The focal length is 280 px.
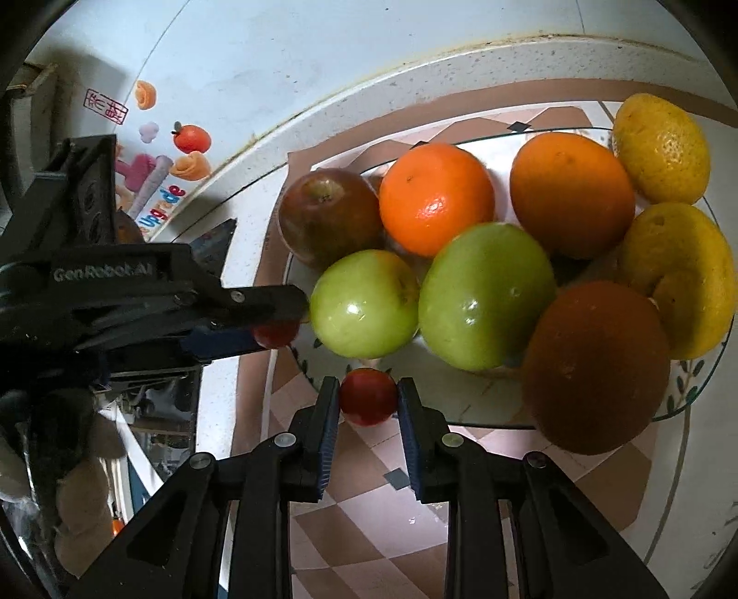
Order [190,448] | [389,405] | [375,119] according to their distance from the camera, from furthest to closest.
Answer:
[190,448] > [375,119] > [389,405]

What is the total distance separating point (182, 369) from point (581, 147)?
22.5cm

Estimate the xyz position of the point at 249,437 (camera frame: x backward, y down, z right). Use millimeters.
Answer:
(-217, 108, -102)

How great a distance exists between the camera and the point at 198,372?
29.0 centimetres

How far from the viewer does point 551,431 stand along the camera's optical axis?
0.065 m

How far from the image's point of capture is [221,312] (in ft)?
0.335

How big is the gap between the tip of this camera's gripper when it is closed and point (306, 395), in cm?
8.3

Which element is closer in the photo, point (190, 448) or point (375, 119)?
point (375, 119)

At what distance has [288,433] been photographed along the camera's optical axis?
3.15 inches

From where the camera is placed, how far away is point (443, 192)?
11.6 cm

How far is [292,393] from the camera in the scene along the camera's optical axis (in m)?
0.203

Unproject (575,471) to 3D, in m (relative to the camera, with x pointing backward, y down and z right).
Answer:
(-0.095, 0.077, 0.102)

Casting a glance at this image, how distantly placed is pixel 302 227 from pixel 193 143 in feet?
0.976

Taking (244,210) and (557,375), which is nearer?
(557,375)

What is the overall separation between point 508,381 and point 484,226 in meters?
0.069

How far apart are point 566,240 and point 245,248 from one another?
306mm

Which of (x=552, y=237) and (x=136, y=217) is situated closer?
(x=552, y=237)

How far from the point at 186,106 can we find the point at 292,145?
0.483 ft

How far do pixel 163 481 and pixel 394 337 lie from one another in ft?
1.516

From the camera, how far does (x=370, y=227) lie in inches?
5.76

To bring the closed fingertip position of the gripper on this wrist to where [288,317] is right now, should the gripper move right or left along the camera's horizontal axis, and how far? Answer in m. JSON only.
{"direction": "left", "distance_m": 0.037}

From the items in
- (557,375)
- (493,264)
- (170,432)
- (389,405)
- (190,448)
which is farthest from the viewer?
(170,432)

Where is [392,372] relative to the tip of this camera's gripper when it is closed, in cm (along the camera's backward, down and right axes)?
(-2.2, -0.5, 1.3)

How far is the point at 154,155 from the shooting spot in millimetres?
283

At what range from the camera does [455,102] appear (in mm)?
191

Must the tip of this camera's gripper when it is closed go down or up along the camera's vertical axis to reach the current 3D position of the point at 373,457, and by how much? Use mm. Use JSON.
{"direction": "down", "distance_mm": 50}

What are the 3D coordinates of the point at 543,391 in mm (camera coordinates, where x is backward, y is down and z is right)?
(-65, 21, 48)
